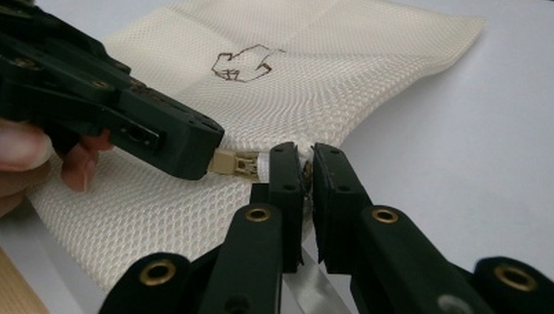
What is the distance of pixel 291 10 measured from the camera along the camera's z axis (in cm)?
33.5

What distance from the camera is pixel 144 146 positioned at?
11.7 cm

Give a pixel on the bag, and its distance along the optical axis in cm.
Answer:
(276,95), 21.8 cm

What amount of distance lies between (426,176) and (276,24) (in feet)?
0.73

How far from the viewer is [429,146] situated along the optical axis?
0.21 m

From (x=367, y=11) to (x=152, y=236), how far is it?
0.32 meters

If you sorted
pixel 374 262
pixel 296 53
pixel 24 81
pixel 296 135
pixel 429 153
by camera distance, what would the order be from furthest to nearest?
pixel 296 53
pixel 429 153
pixel 296 135
pixel 24 81
pixel 374 262

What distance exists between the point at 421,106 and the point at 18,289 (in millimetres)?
283

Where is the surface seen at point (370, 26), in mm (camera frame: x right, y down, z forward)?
(96, -134, 307)

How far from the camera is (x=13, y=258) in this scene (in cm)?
17.0

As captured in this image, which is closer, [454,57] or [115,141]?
[115,141]

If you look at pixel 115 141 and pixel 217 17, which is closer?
pixel 115 141

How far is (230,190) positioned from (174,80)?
0.570 feet

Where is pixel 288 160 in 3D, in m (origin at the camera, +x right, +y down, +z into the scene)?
(0.004, 0.001, 0.098)

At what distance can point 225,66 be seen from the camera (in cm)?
26.9

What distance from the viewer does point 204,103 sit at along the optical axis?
22.2 centimetres

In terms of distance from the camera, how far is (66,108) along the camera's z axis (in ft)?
0.35

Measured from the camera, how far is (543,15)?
0.31 meters
